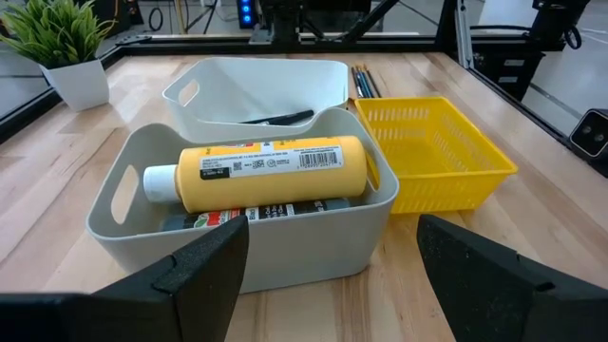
(1) Is the fingertip distance to the yellow bottle shorter than 0.28 metres?
Solution: Yes.
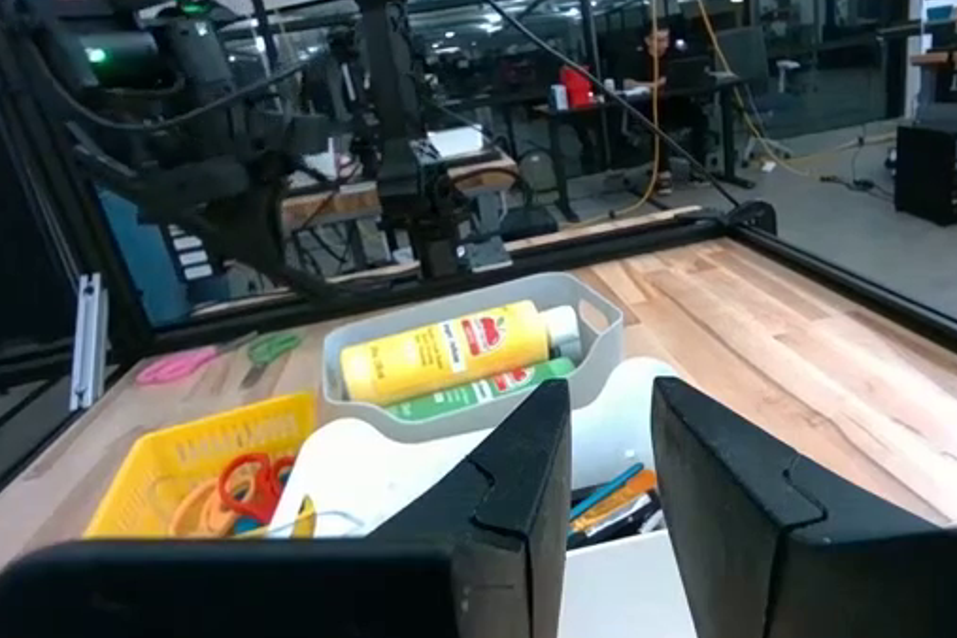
(2) Is the fingertip distance to the trays at x=610, y=397 shorter than 0.41 metres?
Solution: Yes.
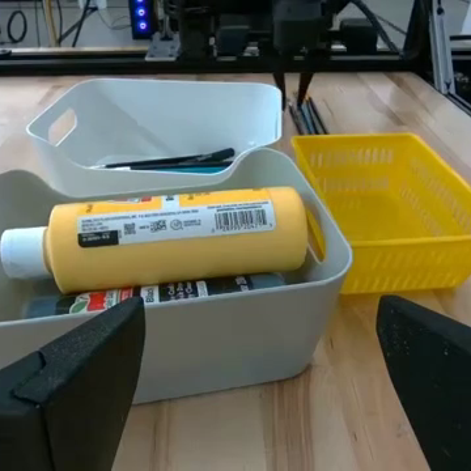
(3) Is the fingertip distance to the yellow paint bottle at x=169, y=236 shorter than 0.048 metres?
Solution: No.
